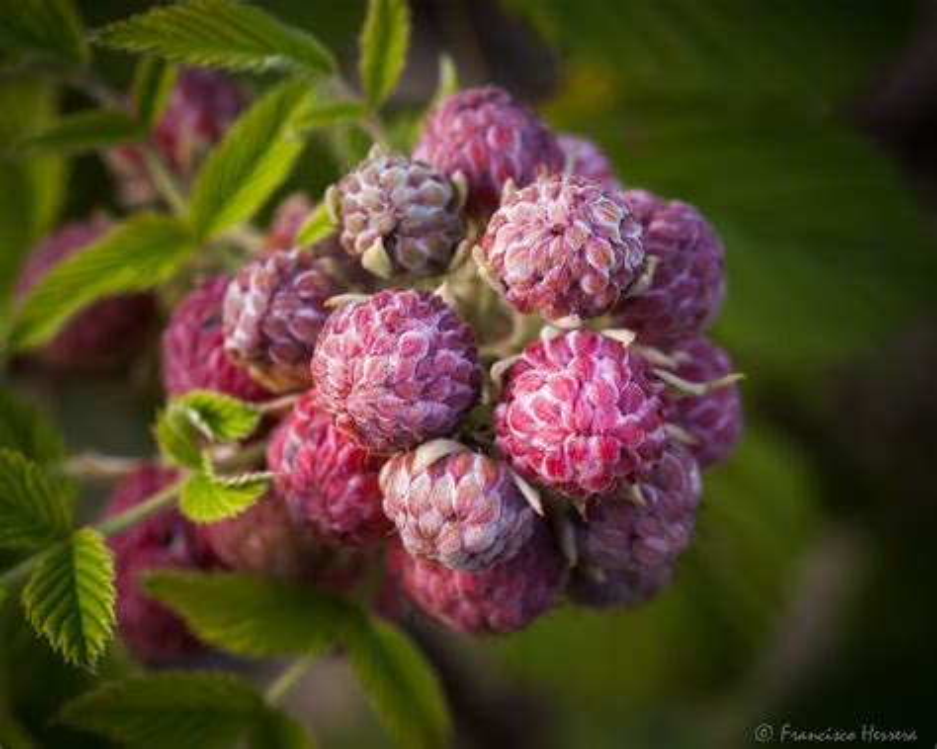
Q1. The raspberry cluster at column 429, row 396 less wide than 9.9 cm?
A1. Yep.

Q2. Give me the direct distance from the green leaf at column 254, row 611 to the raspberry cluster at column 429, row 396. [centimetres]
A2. Around 3.1 cm, point to point.

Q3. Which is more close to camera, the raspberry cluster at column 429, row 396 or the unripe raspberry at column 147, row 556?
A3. Closer: the raspberry cluster

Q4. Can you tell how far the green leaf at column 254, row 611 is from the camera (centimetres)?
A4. Around 14.9 cm.

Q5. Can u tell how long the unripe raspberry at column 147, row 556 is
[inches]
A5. It measures roughly 0.7 in.

